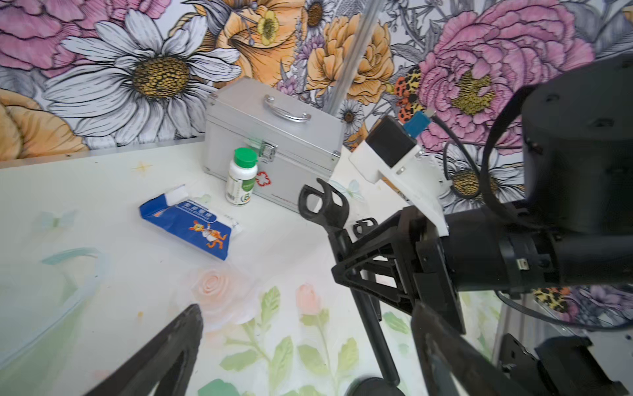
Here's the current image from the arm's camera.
Query: From the camera's point of view, which is nearer: the surface at (x=263, y=77) or the surface at (x=66, y=41)? Reply in plain English.
Result: the surface at (x=66, y=41)
Query: For this photo, is the surface at (x=532, y=207) or the surface at (x=447, y=107) closer to the camera? Reply in plain English.
Result: The surface at (x=532, y=207) is closer.
Query: What's the camera's distance to the surface at (x=213, y=152)? Reply in plain English.
Result: It's roughly 0.452 m from the lens.
Query: I'd like to know the distance between the surface at (x=447, y=107) and the surface at (x=66, y=41). Reply in plain English.
Result: The distance is about 0.806 m.
Query: What depth would a depth sensor at the camera report for the surface at (x=530, y=227)? Reply in plain English.
Result: Roughly 0.146 m from the viewpoint.
Query: Does the surface at (x=283, y=194) fall at a range of less than 0.2 m from the camera?
Result: no
